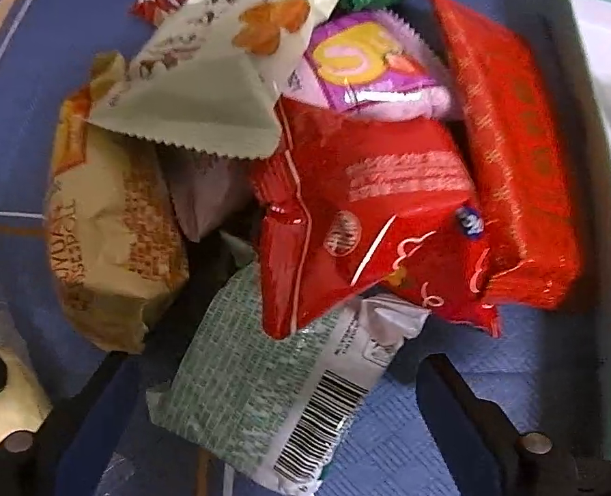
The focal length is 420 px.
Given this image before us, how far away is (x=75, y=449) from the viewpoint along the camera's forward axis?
6.9 centimetres

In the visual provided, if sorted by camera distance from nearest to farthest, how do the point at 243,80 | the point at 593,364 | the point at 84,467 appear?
the point at 84,467 < the point at 243,80 < the point at 593,364

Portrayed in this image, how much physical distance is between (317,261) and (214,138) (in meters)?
0.04

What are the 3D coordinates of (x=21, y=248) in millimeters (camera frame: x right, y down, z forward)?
(-131, 1, 162)

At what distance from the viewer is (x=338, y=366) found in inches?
4.21

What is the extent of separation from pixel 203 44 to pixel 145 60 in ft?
0.07

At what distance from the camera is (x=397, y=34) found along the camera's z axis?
0.436ft

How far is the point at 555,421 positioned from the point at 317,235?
0.11 meters

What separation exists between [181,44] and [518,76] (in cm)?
11.6

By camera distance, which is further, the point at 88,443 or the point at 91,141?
the point at 91,141

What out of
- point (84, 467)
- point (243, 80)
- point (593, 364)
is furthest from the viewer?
point (593, 364)

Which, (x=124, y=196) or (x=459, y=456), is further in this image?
(x=124, y=196)

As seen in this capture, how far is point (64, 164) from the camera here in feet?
0.37

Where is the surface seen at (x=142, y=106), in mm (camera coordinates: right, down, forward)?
(-45, -40, 106)

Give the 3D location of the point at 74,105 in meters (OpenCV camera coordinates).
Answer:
(-0.077, -0.048, 0.119)

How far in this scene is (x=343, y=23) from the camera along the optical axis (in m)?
0.13

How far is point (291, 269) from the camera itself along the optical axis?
0.09 meters

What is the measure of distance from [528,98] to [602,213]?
0.05 m

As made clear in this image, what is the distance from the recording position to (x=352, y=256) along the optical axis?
90 mm

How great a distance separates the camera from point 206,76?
0.326 feet

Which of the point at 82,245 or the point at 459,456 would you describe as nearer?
the point at 459,456

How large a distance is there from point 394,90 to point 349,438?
111mm

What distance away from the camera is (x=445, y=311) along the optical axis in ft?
0.38
